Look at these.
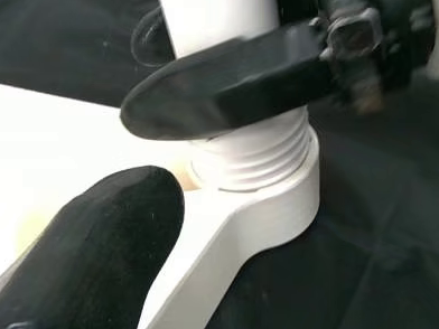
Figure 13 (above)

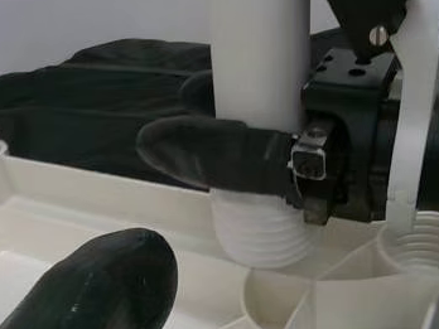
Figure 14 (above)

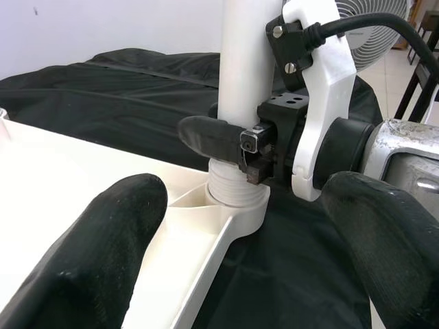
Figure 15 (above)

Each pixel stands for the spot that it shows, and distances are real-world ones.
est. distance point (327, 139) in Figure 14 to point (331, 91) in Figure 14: 17 millimetres
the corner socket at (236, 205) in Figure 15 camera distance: 230 millimetres
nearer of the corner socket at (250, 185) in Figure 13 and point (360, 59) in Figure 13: point (360, 59) in Figure 13
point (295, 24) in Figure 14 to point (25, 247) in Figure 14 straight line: 218 millimetres
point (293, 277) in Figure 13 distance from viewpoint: 220 millimetres
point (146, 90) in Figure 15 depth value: 464 millimetres
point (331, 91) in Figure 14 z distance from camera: 184 millimetres
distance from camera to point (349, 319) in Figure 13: 199 millimetres
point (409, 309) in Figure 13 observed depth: 196 millimetres
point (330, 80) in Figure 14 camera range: 186 millimetres
